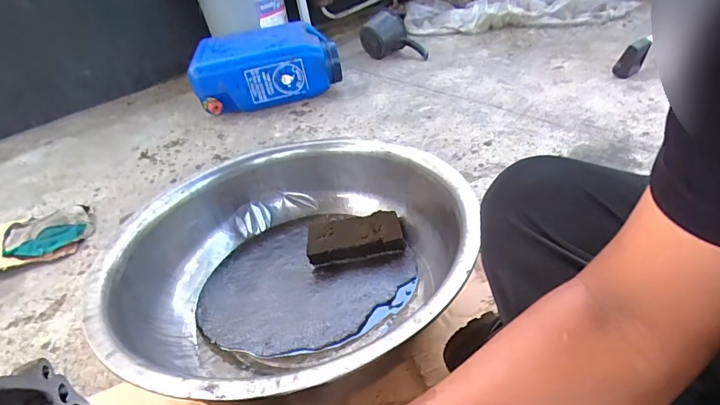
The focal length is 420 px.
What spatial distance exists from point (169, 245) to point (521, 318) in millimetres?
552

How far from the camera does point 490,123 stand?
1.028 metres

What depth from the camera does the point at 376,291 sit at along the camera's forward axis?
2.091ft

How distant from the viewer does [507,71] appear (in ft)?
4.186

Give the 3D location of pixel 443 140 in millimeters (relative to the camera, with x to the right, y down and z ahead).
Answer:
(202, -149, 998)

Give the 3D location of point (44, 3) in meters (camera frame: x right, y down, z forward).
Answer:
(-0.900, -0.567, 1.222)

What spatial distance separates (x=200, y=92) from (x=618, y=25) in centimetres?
140.4

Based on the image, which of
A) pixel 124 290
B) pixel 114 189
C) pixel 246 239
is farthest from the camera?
pixel 114 189

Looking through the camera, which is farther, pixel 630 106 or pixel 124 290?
pixel 630 106

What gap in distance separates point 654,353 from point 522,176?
20.8cm

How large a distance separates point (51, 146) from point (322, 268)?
1089 mm

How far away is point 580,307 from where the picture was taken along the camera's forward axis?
29.3 cm

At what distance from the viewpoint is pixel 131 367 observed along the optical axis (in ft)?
1.361

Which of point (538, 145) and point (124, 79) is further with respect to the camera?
point (124, 79)

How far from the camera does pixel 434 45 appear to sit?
155.8 centimetres

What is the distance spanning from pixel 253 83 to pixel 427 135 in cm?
53.5

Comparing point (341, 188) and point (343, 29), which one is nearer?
point (341, 188)

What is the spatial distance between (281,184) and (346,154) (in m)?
0.133

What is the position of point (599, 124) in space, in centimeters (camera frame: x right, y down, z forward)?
(55.4, -18.1, 94.9)

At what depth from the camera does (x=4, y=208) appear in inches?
39.99

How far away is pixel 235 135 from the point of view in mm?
1155

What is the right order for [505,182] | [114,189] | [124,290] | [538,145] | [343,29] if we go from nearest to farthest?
[505,182] < [124,290] < [538,145] < [114,189] < [343,29]

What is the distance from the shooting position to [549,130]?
0.958m
